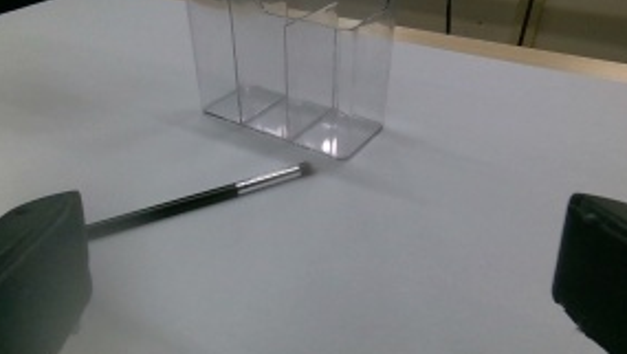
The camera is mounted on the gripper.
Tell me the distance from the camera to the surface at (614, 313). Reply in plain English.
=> The surface at (614, 313) sits about 80 mm away.
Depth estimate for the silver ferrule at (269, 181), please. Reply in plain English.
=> The depth is 281 mm.
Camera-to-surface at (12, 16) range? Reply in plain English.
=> Roughly 563 mm from the viewpoint.
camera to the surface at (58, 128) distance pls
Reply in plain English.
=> It's about 337 mm away.
